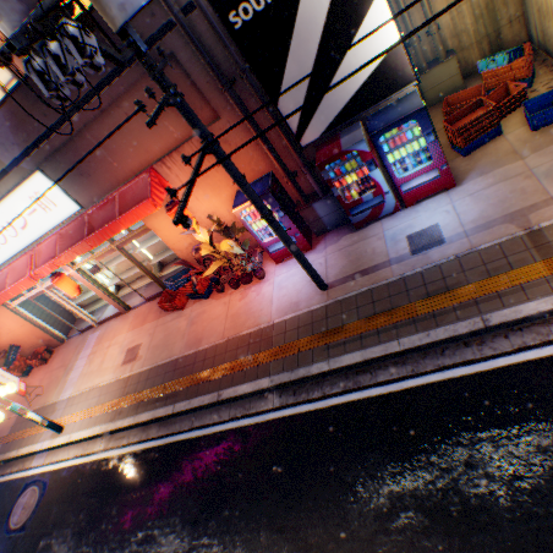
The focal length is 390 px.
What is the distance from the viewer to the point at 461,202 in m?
8.42

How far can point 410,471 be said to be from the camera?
5.79m

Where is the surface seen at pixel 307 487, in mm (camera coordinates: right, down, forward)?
(502, 3490, 6467)

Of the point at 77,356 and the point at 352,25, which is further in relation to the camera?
the point at 77,356

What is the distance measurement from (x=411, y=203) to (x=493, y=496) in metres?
6.04

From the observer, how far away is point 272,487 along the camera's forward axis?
681cm

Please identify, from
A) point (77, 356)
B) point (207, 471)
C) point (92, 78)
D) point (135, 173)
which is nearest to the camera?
point (207, 471)

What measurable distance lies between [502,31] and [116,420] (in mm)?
14405

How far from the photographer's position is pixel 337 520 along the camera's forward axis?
5.90m

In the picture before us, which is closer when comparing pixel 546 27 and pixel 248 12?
pixel 248 12

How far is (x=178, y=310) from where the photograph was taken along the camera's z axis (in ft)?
39.7

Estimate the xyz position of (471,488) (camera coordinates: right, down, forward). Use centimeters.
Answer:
(256, 281, 526)

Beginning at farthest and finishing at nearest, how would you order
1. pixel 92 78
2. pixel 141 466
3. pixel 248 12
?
1. pixel 141 466
2. pixel 92 78
3. pixel 248 12

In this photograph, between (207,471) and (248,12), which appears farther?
(207,471)

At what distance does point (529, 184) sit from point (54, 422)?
13397 millimetres

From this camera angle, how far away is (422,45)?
10.8 meters

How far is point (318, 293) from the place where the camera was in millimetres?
9061

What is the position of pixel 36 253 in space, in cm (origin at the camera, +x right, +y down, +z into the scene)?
(-733, -69, 1160)

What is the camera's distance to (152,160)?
9.97 metres

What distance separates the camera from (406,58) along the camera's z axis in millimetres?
7685

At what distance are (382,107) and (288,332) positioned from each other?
208 inches

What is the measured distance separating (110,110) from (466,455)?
32.3ft

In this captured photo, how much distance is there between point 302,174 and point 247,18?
3.52m
